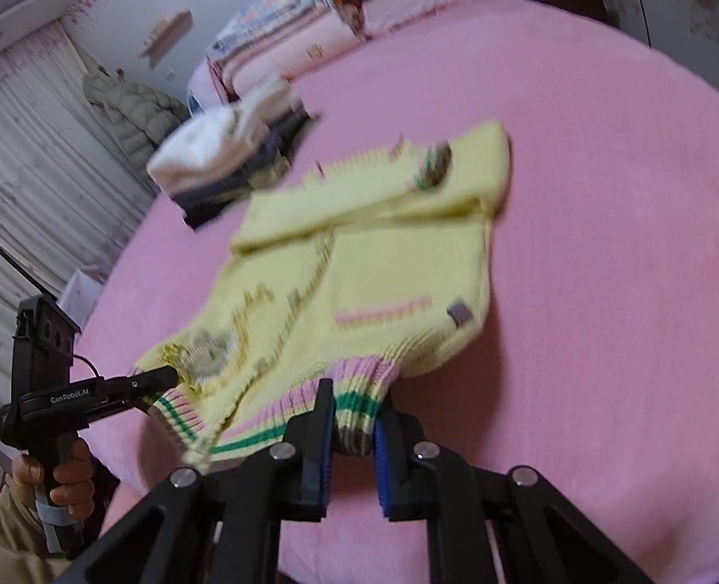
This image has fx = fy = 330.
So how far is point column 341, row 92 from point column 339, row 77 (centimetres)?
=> 21.7
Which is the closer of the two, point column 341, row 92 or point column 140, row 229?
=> point column 341, row 92
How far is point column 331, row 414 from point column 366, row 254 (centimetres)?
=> 19.0
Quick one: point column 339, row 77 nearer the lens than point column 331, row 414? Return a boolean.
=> false
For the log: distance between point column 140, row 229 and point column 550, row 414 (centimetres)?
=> 138.1
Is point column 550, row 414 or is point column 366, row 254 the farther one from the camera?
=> point column 366, row 254
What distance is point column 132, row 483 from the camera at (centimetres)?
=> 25.1
